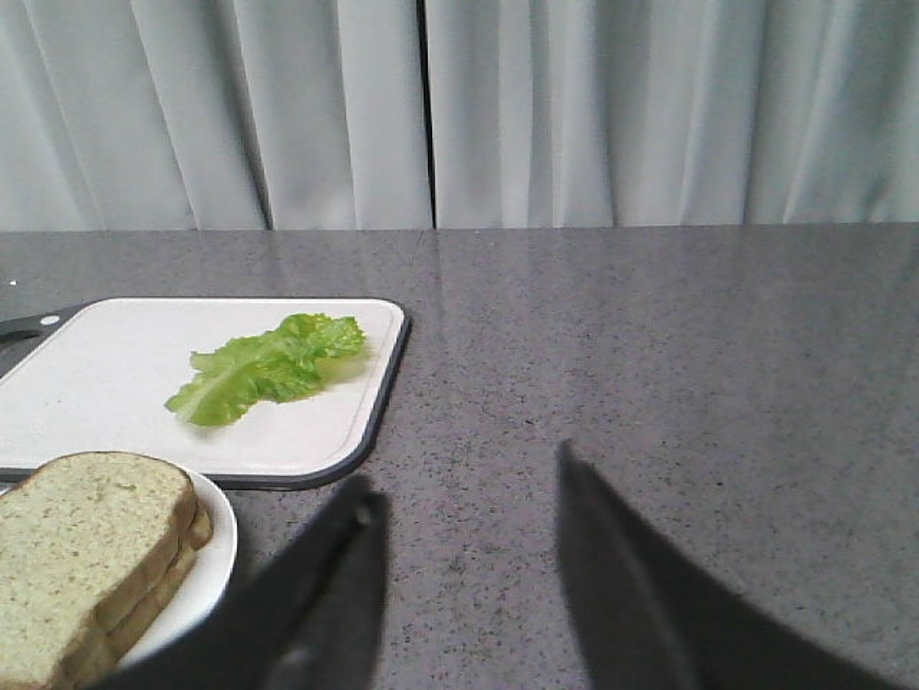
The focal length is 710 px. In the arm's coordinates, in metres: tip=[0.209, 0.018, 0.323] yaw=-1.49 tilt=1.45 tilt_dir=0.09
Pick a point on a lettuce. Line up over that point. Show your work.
Lettuce: at (266, 367)
Going straight down, the gripper lands: below the image
Error right in the image ≈ -0.161 m
Error up in the image ≈ 0.366 m
Image right, in the arm's axes = (cos(yaw), sin(yaw)) = (cos(-1.49), sin(-1.49)) = (0.081, -0.997)
Image up, in the arm's axes = (-sin(yaw), cos(yaw)) = (0.997, 0.081)
Move = error right * image right + error up * image up = -0.161 * (0.081, -0.997) + 0.366 * (0.997, 0.081) = (0.352, 0.190) m
New position = tip + move = (0.209, 0.018) + (0.352, 0.190) = (0.561, 0.208) m
Distance to move = sqrt(0.352^2 + 0.190^2) = 0.400 m
Lined up before the move (within 0.02 m)? 0.400 >= 0.02, so no
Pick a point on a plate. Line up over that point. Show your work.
Plate: at (208, 568)
Going straight down, the gripper lands: below the image
Error right in the image ≈ -0.151 m
Error up in the image ≈ 0.184 m
Image right, in the arm's axes = (cos(yaw), sin(yaw)) = (cos(-1.49), sin(-1.49)) = (0.081, -0.997)
Image up, in the arm's axes = (-sin(yaw), cos(yaw)) = (0.997, 0.081)
Move = error right * image right + error up * image up = -0.151 * (0.081, -0.997) + 0.184 * (0.997, 0.081) = (0.171, 0.165) m
New position = tip + move = (0.209, 0.018) + (0.171, 0.165) = (0.380, 0.183) m
Distance to move = sqrt(0.171^2 + 0.165^2) = 0.238 m
Lined up before the move (within 0.02 m)? 0.238 >= 0.02, so no
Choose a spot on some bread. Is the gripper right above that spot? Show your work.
Bread: at (79, 539)
Going straight down, the gripper lands: below the image
Error right in the image ≈ -0.189 m
Error up in the image ≈ 0.157 m
Image right, in the arm's axes = (cos(yaw), sin(yaw)) = (cos(-1.49), sin(-1.49)) = (0.081, -0.997)
Image up, in the arm's axes = (-sin(yaw), cos(yaw)) = (0.997, 0.081)
Move = error right * image right + error up * image up = -0.189 * (0.081, -0.997) + 0.157 * (0.997, 0.081) = (0.141, 0.201) m
New position = tip + move = (0.209, 0.018) + (0.141, 0.201) = (0.350, 0.219) m
Distance to move = sqrt(0.141^2 + 0.201^2) = 0.246 m
Lined up (within 0.02 m)? 0.246 >= 0.02, so no
